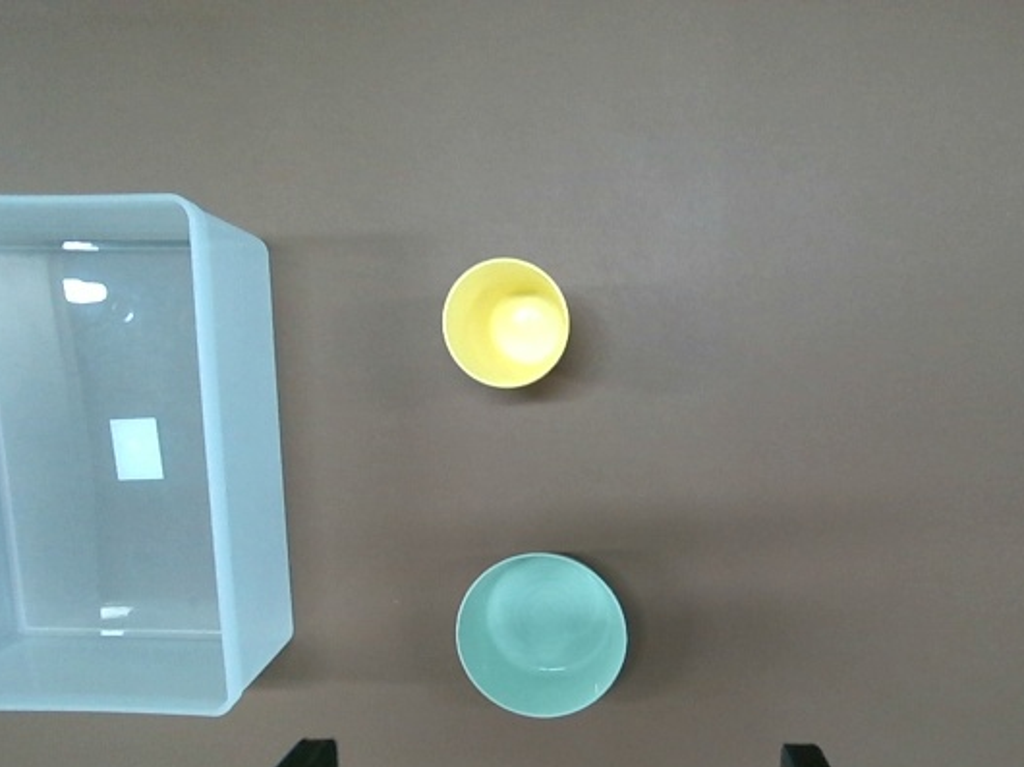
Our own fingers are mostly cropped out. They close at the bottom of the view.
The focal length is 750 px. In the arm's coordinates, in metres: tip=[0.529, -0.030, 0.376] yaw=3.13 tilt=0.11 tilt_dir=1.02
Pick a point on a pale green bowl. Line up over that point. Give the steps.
Pale green bowl: pixel (541, 626)
Going straight down, the gripper lands at: (627, 460)
Gap right in the image ≈ -0.067 m
Gap up in the image ≈ -0.128 m
Image right, in the arm's axes = (cos(yaw), sin(yaw)) = (cos(3.13), sin(3.13)) = (-1.000, 0.012)
Image up, in the arm's axes = (-sin(yaw), cos(yaw)) = (-0.012, -1.000)
Move = gap right · image right + gap up · image up = -0.067 · (-1.000, 0.012) + (-0.128) · (-0.012, -1.000) = (0.069, 0.127) m
New position = tip + move = (0.529, -0.030) + (0.069, 0.127) = (0.598, 0.097) m
Length of the move = √(0.069² + 0.127²) = 0.145 m
Lined up already (within 0.02 m)? 0.145 ≥ 0.02, so no
